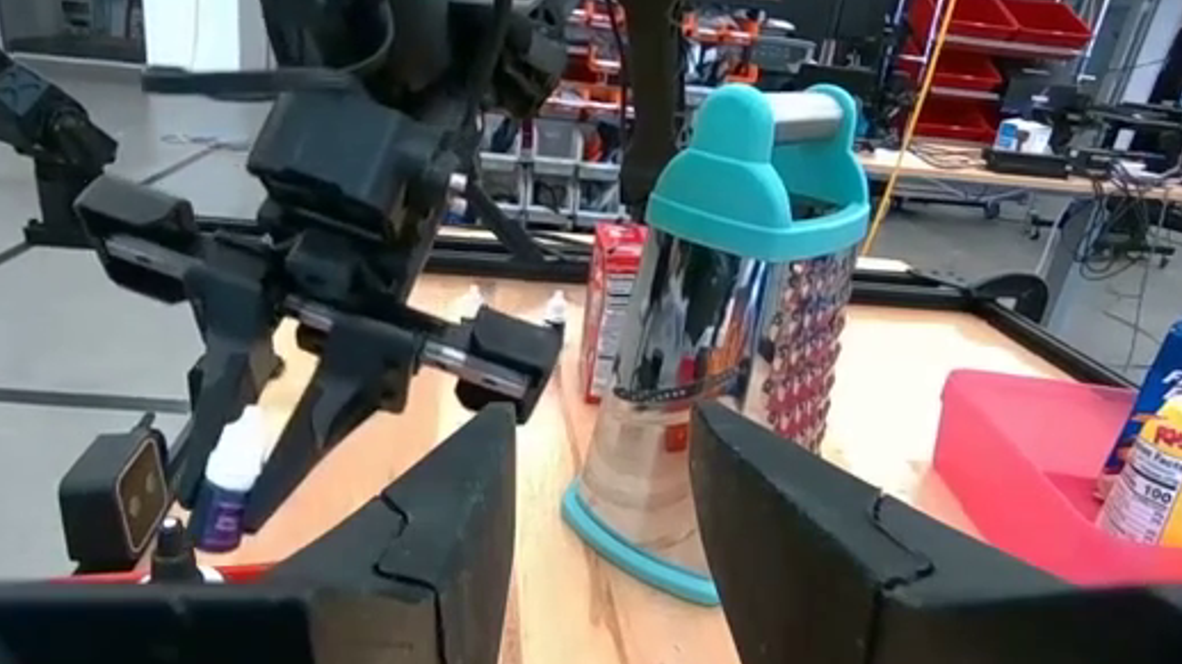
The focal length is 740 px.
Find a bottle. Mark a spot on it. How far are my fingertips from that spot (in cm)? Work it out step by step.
Where the fingertips would meet: pixel (599, 429), depth ≈ 10.9 cm
Bottle: pixel (233, 464), depth ≈ 24.2 cm
Forward = object depth − fingertip depth = 24.2 − 10.9 = 13.3 cm
Right of the fingertips ≈ -10.7 cm
Down from the fingertips ≈ 3.4 cm
Straight-line distance = √(forward² + right² + down²) = √(13.3² + (-10.7)² + 3.4²) = 17.4 cm
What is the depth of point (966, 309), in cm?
83.0
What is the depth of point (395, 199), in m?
0.25
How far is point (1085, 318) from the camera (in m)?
3.17
